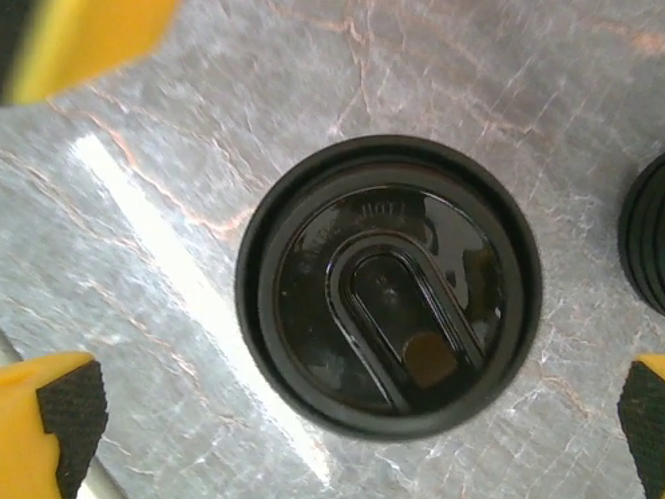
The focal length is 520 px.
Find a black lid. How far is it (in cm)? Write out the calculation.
Location: (390, 265)
Endpoints: (237, 287), (539, 287)
Apparent size = 539 - 237 = 302 px
True size: about 8.7 cm
Depth = focal length * true size / apparent size = 520 * 8.7 / 302 = 15.0 cm
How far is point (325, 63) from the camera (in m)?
0.266
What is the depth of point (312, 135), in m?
0.267
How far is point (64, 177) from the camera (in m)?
0.271
